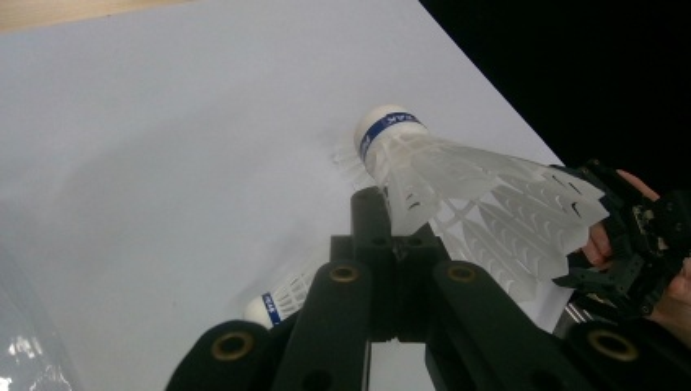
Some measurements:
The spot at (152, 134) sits 29 cm from the camera.
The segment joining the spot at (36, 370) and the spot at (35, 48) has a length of 24 cm.
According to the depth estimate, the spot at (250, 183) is 30 cm from the camera.
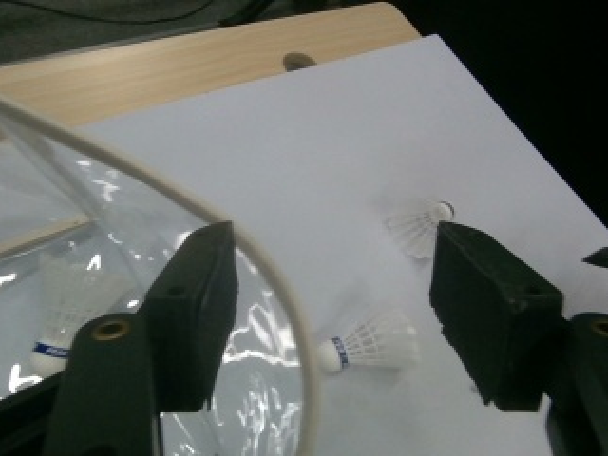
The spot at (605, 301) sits 50 cm from the camera.
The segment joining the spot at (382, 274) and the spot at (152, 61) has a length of 34 cm.
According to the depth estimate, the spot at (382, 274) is 41 cm from the camera.
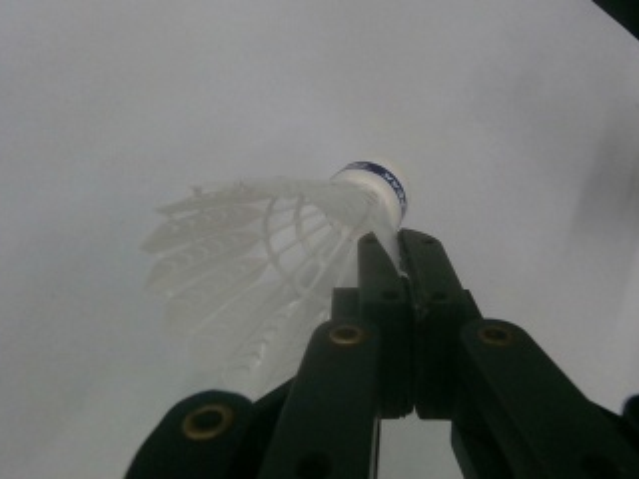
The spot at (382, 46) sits 25 cm from the camera.
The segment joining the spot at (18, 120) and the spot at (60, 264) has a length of 6 cm.
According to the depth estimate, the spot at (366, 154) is 22 cm from the camera.
